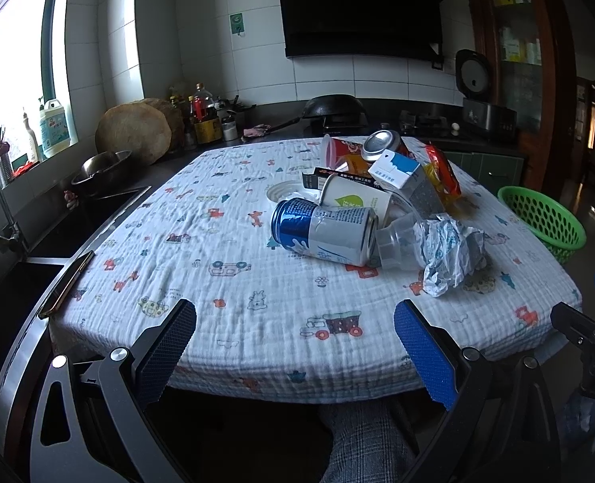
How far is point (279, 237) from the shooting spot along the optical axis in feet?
0.914

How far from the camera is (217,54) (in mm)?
1022

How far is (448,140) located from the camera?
2.715ft

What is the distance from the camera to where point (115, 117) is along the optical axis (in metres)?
0.700

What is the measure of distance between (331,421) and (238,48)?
1531 mm

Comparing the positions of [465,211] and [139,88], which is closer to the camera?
[465,211]

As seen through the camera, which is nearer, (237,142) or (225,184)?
(225,184)

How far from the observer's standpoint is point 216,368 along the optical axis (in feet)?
0.626

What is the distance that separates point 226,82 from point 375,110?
852 mm

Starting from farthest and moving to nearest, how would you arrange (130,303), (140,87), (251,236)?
(140,87), (251,236), (130,303)

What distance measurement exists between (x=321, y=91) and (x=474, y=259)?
1281 millimetres

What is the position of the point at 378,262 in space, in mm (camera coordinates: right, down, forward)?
(93, 24, 272)

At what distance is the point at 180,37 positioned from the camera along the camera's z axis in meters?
0.930

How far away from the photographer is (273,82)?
1.142m

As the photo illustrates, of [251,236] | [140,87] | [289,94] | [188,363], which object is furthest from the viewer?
[289,94]

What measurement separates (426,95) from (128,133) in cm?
156.5

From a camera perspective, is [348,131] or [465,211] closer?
[465,211]

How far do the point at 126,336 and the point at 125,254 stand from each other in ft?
0.593

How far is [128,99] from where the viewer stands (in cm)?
78.6

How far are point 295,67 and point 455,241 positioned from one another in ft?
4.248

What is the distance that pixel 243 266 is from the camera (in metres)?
0.290

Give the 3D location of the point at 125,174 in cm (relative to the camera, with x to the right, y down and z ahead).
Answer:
(-62.7, -23.8, 71.4)

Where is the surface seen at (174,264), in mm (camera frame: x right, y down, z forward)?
(-167, 32, 304)
